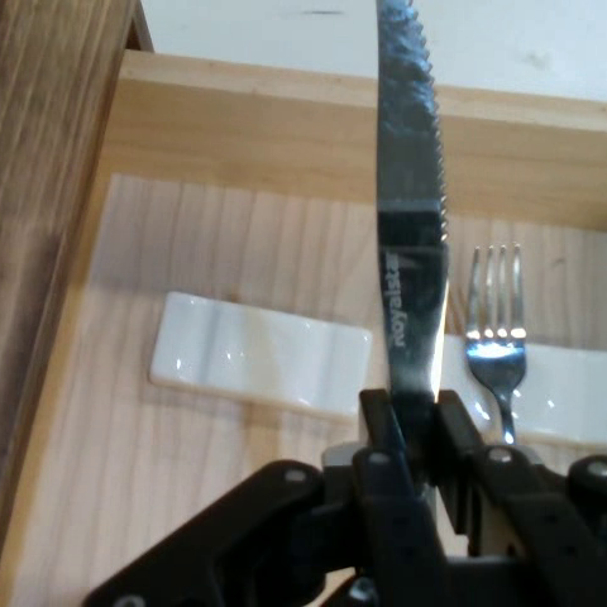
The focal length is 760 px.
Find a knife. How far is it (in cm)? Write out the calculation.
Location: (414, 256)
Edges: (378, 231), (444, 228)
Span in pixels = √((444 − 378)² + (231 − 228)²) = 66 px
Actual span ≈ 1.4 cm
Distance = focal length × actual span ÷ span in pixels = 760 × 1.4 ÷ 66 = 16.1 cm
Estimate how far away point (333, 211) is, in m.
0.413
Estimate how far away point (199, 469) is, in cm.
37.3
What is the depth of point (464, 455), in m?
0.144
